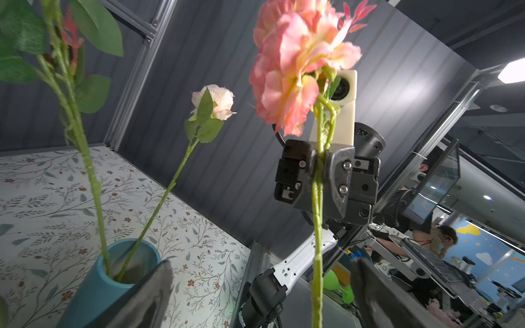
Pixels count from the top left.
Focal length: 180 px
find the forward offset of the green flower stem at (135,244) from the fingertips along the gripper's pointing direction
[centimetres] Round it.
approximately 12 centimetres
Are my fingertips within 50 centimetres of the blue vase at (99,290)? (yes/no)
yes
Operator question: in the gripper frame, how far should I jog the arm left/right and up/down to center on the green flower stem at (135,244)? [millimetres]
175 millimetres to the left; 120 millimetres down
